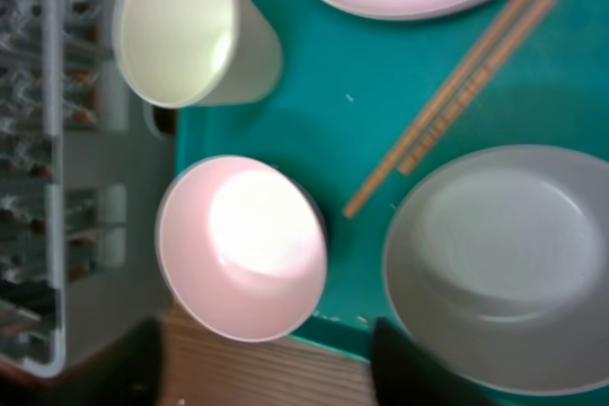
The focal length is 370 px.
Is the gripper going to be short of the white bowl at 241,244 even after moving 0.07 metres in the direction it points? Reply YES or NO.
YES
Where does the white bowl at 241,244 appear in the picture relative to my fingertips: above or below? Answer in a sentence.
In the picture, the white bowl at 241,244 is above the fingertips.
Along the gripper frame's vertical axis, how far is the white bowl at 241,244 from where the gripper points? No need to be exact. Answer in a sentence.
The up/down move of the end effector in its own frame that lines it up with the white bowl at 241,244 is 7 centimetres down.
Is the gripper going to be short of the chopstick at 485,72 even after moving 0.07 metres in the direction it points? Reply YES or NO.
YES
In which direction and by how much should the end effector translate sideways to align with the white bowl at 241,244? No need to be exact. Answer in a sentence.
Seen from the wrist camera, the white bowl at 241,244 is offset from the fingertips by 2 centimetres to the left.
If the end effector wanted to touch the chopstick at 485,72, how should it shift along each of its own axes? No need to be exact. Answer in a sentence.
In the tool frame, the offset from the fingertips to the chopstick at 485,72 is 12 centimetres to the right, 5 centimetres up and 14 centimetres forward.
